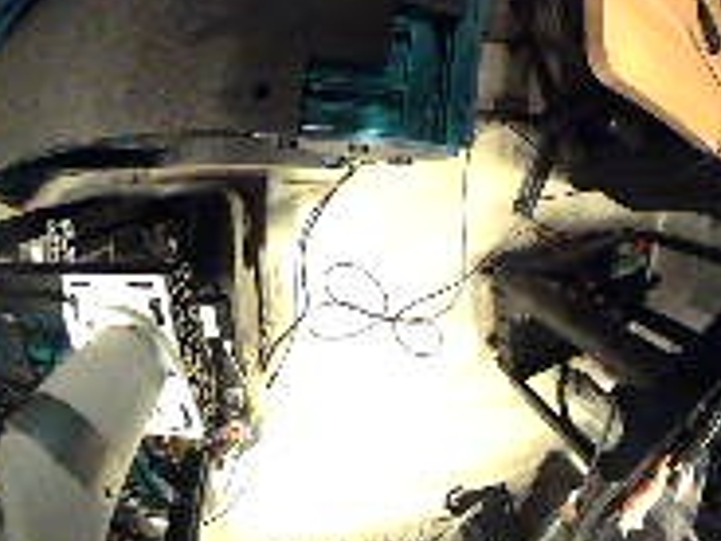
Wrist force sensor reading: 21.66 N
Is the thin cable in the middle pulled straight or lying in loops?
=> Lying in loops
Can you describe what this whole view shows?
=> A brightly lit, pale surface fills the middle, with a thin dark cable looping across it. Around it are dark, cluttered shapes, a teal object at the top, an orange panel in the upper right corner and a pale, thick tube-like object at the lower left. The image is blurry and the centre is overexposed.
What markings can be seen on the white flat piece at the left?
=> It has short dark marks near its edges, standing out against the white.
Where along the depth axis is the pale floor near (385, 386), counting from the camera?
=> 1205 mm
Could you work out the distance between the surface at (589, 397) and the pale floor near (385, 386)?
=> 881 mm
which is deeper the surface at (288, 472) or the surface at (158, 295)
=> The surface at (288, 472)
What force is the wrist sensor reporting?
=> 21.66 N
